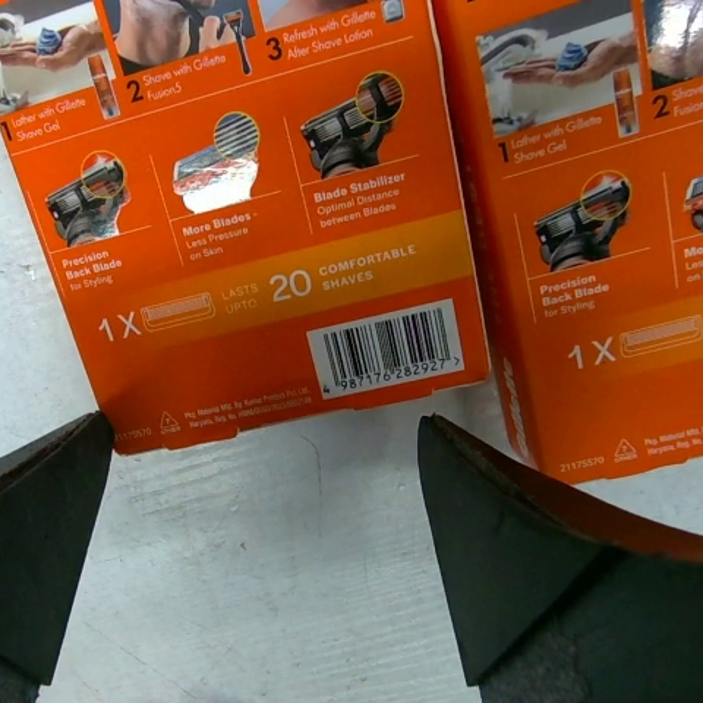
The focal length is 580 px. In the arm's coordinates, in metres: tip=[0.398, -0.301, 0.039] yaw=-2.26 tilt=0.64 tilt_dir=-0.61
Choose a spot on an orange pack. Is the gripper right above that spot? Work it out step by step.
Orange pack: at (235, 164)
Where the gripper would land: (266, 424)
Offset right in the picture ≈ -0.006 m
Offset up in the picture ≈ 0.064 m
Picture right, in the arm's axes = (cos(yaw), sin(yaw)) = (cos(-2.26), sin(-2.26)) = (-0.636, -0.772)
Picture up, in the arm's axes = (-sin(yaw), cos(yaw)) = (0.772, -0.636)
Move = offset right * picture right + offset up * picture up = -0.006 * (-0.636, -0.772) + 0.064 * (0.772, -0.636) = (0.053, -0.036) m
Target = tip + move = (0.398, -0.301) + (0.053, -0.036) = (0.451, -0.337) m
Distance to move = sqrt(0.053^2 + (-0.036)^2) = 0.064 m
Lined up (within 0.02 m)? 0.064 >= 0.02, so no
